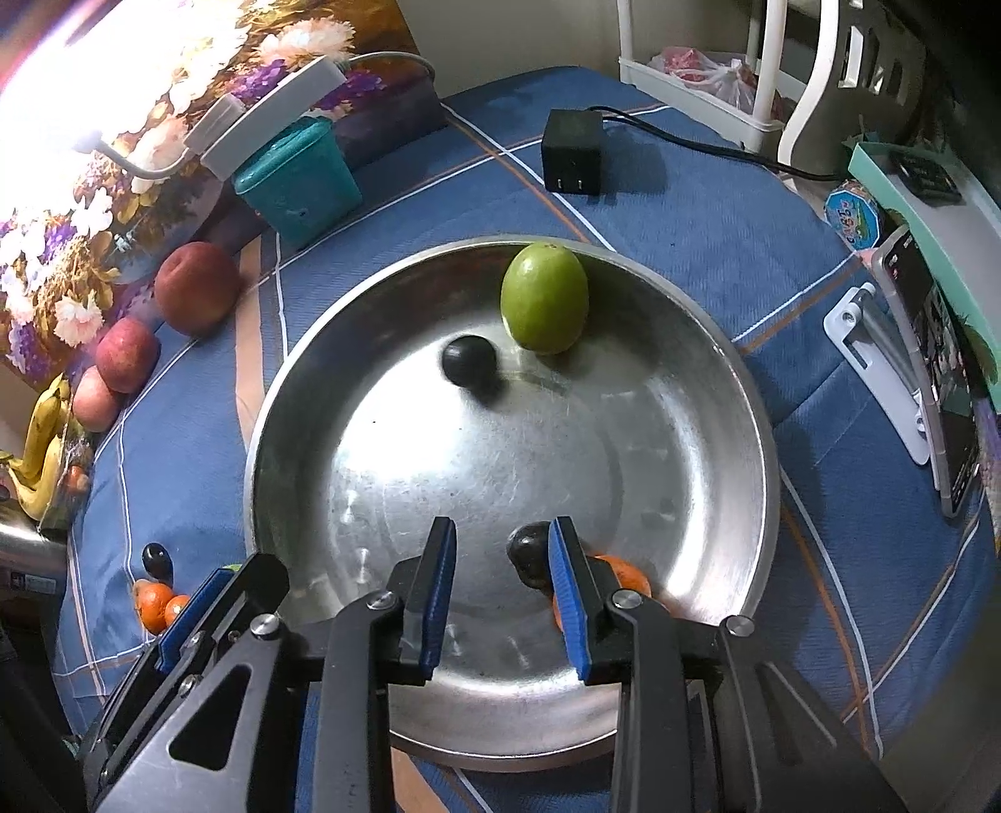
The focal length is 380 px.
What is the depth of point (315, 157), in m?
0.199
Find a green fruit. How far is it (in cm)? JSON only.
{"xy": [543, 292], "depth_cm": 14.8}
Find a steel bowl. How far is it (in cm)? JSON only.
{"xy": [641, 433], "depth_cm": 16.6}
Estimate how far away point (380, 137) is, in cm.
26.6
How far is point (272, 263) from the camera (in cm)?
26.1
